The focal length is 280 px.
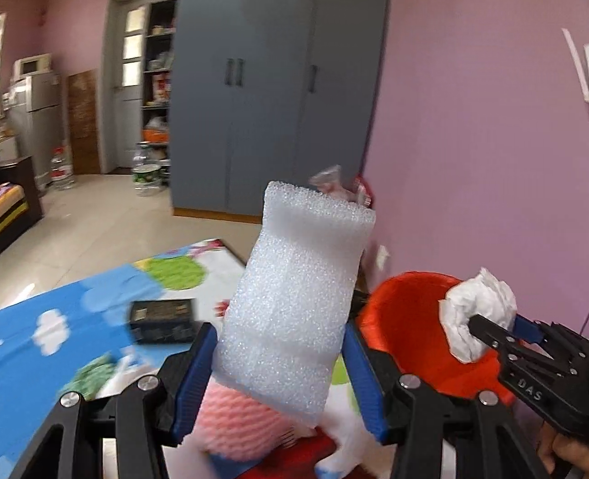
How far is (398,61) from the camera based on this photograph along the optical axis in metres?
1.083

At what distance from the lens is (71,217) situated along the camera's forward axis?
1673 mm

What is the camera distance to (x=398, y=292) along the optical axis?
0.396 metres

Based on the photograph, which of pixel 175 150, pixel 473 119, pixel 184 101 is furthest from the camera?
pixel 175 150

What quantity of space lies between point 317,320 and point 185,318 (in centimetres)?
22.6

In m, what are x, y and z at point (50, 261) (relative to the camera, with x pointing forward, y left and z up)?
(1.209, 1.468, -0.102)

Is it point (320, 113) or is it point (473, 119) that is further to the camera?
point (320, 113)

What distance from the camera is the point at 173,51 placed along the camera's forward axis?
4.132 feet

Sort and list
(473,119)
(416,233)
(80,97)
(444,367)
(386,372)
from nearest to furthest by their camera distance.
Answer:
1. (386,372)
2. (444,367)
3. (473,119)
4. (416,233)
5. (80,97)

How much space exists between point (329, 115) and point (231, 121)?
1.834 feet

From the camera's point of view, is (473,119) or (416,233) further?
(416,233)

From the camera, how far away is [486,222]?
506 millimetres

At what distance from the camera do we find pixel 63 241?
140.2 centimetres

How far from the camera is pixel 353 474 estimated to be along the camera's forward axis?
0.188 m

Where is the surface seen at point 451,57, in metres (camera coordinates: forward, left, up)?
(0.623, -0.485, 0.566)

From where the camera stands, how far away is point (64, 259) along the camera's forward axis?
125.3 centimetres

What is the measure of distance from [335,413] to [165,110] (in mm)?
2497

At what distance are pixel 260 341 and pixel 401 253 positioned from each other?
3.124 feet

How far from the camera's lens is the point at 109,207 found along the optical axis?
1.864m

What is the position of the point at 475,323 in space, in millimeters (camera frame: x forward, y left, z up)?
(188, -151, -66)

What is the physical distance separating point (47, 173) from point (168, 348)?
10.401 feet

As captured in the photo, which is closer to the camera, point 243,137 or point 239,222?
point 243,137

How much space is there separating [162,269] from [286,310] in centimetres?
36.8
